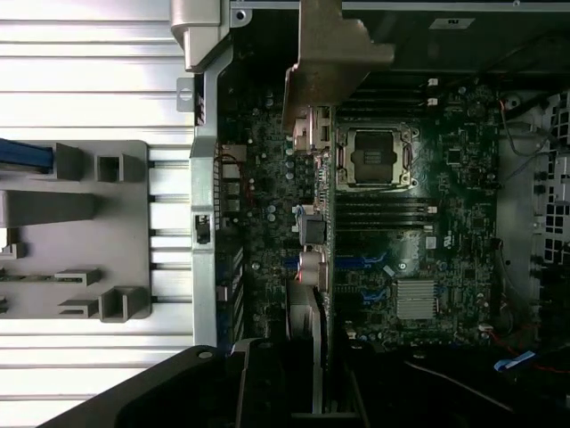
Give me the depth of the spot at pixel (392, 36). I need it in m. 0.292
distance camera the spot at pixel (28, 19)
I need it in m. 0.396
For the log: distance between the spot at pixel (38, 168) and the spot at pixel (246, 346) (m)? 0.347
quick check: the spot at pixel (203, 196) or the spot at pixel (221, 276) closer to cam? spot at pixel (203, 196)
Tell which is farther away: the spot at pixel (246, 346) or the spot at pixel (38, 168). spot at pixel (38, 168)
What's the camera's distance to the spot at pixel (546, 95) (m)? 0.400
